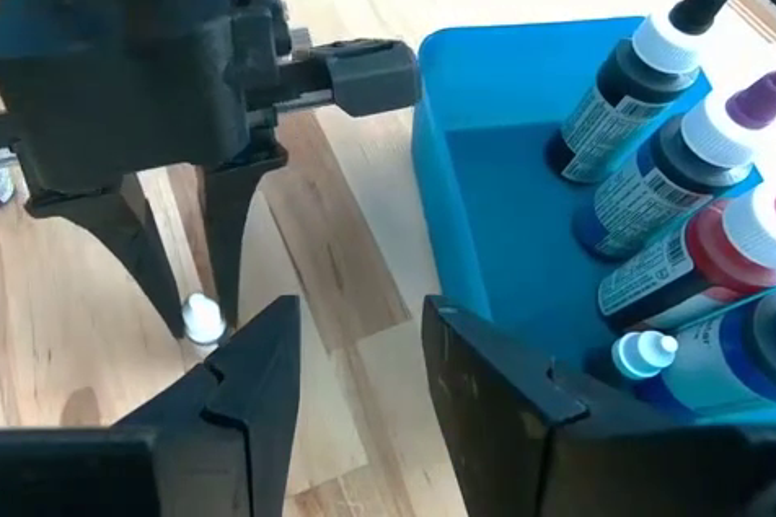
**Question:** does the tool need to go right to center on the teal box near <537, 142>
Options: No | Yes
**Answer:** Yes

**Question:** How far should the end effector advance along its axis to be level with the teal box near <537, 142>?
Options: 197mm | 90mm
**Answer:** 197mm

